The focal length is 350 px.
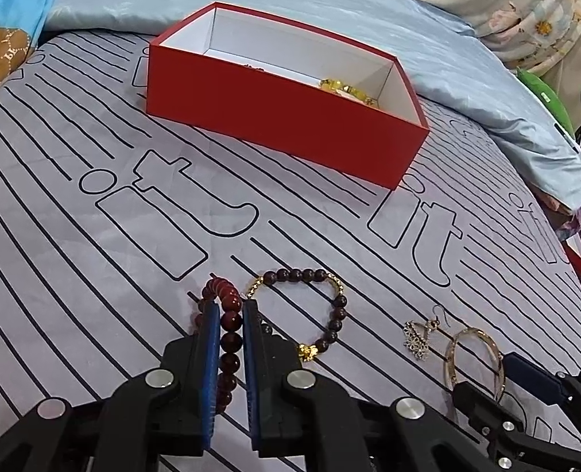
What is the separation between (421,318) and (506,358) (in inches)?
2.99

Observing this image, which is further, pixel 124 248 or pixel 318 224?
pixel 318 224

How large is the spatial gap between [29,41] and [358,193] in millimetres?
416

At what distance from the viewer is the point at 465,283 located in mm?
257

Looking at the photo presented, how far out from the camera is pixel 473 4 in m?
0.958

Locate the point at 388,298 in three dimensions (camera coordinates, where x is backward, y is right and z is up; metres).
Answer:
(-0.225, 0.065, -0.041)

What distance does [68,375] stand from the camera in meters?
0.134

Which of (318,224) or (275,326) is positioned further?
(318,224)

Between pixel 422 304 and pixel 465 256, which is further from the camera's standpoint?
pixel 465 256

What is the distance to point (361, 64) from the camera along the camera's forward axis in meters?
0.384

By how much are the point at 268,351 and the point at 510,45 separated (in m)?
1.463

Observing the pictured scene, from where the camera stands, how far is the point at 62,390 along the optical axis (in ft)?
0.420

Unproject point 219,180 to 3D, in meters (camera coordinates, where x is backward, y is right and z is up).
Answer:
(-0.243, -0.050, 0.039)

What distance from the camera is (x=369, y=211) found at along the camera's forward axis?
0.890 ft

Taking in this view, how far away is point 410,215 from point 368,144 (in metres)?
0.069

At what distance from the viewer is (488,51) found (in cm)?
101.3

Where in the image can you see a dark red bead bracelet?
(227,339)

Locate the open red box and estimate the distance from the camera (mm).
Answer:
(282,97), 247 mm

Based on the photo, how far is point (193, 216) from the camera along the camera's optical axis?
21.6 cm
